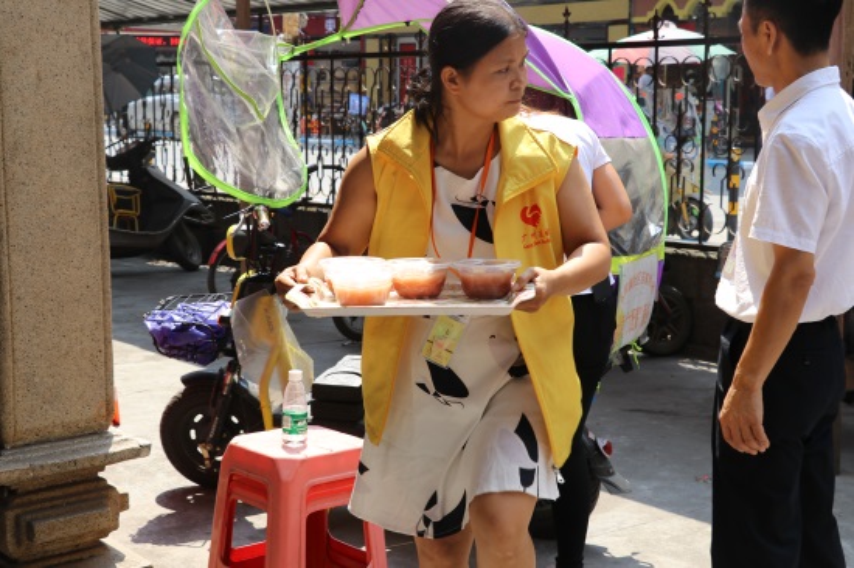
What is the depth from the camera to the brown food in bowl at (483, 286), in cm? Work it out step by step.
Edges: (461, 287), (511, 285)
Physical size across the view ~ 10.9 cm
Size in the image = sqrt((511 - 461)**2 + (287 - 285)**2) = 50 px
Focal length ~ 1310 px
Distance from the camera = focal length * physical size / size in the image = 1310 * 10.9 / 50 = 285.6 cm
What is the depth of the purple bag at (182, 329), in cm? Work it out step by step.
Edges: (143, 323), (229, 323)
Physical size across the view ~ 35.6 cm
Size in the image = 229 - 143 = 86 px
Distance from the camera = focal length * physical size / size in the image = 1310 * 35.6 / 86 = 542.3 cm
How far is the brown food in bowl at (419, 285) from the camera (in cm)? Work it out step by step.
Edges: (393, 285), (444, 284)
Physical size across the view ~ 11.4 cm
Size in the image = sqrt((444 - 393)**2 + (285 - 284)**2) = 51 px
Distance from the camera = focal length * physical size / size in the image = 1310 * 11.4 / 51 = 292.8 cm
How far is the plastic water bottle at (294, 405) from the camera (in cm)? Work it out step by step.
Edges: (295, 369), (295, 450)
Physical size across the view ~ 26.0 cm
Size in the image = 450 - 369 = 81 px
Distance from the camera = focal length * physical size / size in the image = 1310 * 26.0 / 81 = 420.5 cm
